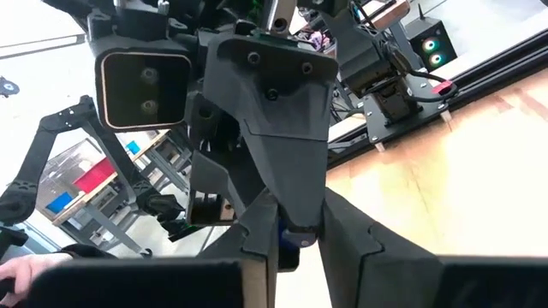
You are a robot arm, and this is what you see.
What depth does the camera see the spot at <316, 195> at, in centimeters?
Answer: approximately 9.0 cm
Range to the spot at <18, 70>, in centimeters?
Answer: approximately 307.5 cm
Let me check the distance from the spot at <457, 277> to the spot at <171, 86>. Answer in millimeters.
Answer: approximately 138 mm
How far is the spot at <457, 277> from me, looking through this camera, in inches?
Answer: approximately 1.4 in
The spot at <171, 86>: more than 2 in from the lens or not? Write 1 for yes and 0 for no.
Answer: 1
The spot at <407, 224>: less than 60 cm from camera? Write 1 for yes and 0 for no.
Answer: 1
